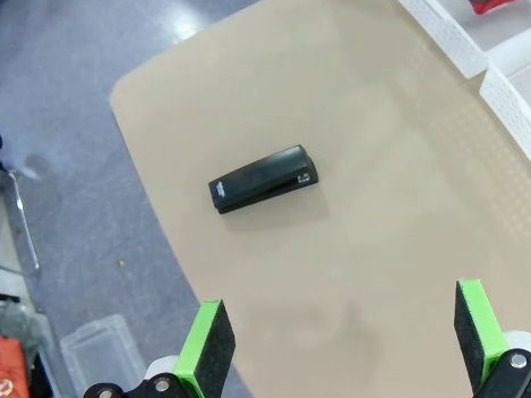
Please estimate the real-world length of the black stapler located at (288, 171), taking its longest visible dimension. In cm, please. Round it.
I'd guess 11cm.

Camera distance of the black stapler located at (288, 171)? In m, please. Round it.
I'd say 0.43m.

